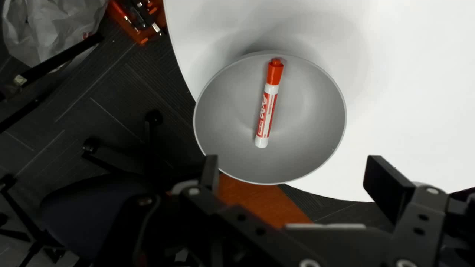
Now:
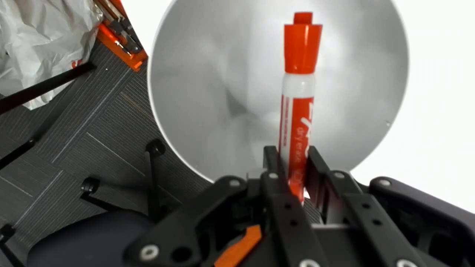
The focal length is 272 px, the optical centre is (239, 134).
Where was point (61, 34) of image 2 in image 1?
[77, 10]
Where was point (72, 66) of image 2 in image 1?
[83, 38]
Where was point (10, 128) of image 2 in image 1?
[16, 87]
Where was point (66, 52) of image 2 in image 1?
[79, 25]
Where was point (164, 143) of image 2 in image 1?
[163, 115]
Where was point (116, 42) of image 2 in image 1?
[125, 17]
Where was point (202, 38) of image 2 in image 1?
[226, 81]
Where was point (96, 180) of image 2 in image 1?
[97, 142]
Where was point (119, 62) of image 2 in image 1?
[125, 36]
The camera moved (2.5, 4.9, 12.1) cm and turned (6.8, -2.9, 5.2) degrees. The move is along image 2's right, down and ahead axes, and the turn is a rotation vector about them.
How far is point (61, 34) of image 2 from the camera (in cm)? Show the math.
Match in image 1: (77, 10)
Lens distortion: small
Without the rotation = (77, 10) rotated by (-6.8, 2.9, -5.2) degrees = (93, 63)
Disparity in x = 93 - 61 = 32 px
Pixels from centre = 93 - 239 = -146 px
Depth = (focal length * move right - pixels from centre * move ahead) / disparity = (272 * 2.5 - (-146) * 12.1) / 32 = (680 - (-1766.6)) / 32 = 2446.6 / 32 = 76.5 cm
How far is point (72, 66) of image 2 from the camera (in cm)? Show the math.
Match in image 1: (83, 38)
Lens distortion: small
Without the rotation = (83, 38) rotated by (-6.8, 2.9, -5.2) degrees = (99, 88)
Disparity in x = 99 - 72 = 27 px
Pixels from centre = 99 - 239 = -140 px
Depth = (focal length * move right - pixels from centre * move ahead) / disparity = (272 * 2.5 - (-140) * 12.1) / 27 = (680 - (-1694)) / 27 = 2374 / 27 = 87.9 cm
